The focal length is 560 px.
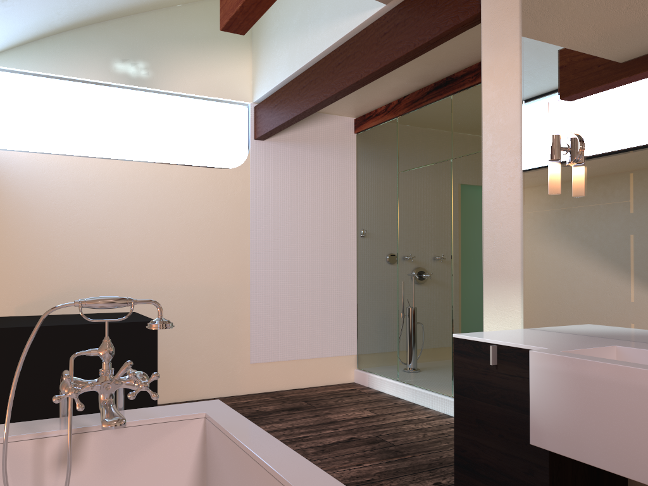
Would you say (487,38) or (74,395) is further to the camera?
(487,38)

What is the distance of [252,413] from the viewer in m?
4.20

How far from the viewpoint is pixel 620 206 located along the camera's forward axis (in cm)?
183

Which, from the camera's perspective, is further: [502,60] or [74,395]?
[502,60]

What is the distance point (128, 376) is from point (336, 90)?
2638 mm

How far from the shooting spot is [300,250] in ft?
16.6

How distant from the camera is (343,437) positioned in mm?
3609

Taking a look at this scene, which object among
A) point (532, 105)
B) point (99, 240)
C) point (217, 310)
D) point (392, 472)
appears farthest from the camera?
point (217, 310)

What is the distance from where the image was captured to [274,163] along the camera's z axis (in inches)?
195

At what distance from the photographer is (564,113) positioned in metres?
2.03

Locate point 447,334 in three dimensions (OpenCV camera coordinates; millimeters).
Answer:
(921, 514, 4174)

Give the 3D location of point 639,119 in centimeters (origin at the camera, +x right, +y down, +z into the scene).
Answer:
(100, -46, 178)

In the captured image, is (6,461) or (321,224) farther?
(321,224)

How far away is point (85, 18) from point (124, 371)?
145 inches

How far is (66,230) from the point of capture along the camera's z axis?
4153 millimetres

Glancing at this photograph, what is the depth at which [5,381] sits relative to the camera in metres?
3.00

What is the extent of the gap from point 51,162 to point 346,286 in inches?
105

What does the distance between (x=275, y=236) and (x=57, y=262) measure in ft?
5.73

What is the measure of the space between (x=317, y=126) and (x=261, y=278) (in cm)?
150

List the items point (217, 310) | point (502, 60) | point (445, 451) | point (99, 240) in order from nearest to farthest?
point (502, 60) → point (445, 451) → point (99, 240) → point (217, 310)

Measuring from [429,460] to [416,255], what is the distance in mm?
1774

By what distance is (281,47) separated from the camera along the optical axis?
4351 millimetres

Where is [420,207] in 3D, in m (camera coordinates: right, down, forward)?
(0.77, -0.46, 4.46)
